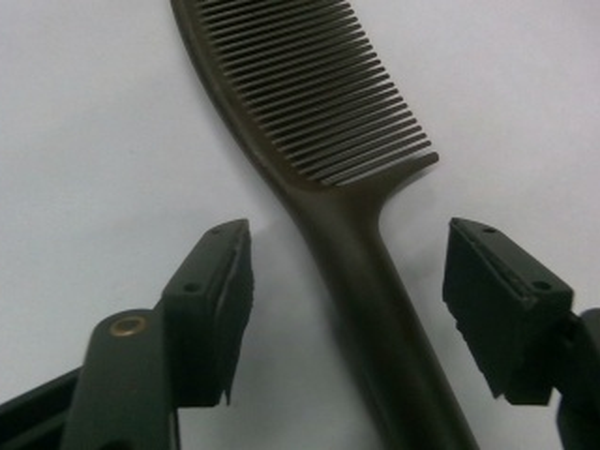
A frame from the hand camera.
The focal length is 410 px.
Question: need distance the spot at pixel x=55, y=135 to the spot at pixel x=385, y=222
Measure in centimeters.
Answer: 10.0

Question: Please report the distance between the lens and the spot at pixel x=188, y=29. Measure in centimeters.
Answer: 11.9

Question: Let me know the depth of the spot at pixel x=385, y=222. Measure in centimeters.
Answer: 12.2

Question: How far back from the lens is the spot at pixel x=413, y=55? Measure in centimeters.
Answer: 13.0

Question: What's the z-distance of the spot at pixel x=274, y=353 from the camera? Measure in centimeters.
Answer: 11.6

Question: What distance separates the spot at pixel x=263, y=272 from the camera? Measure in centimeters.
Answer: 11.8

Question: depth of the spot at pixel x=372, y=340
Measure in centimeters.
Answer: 10.4

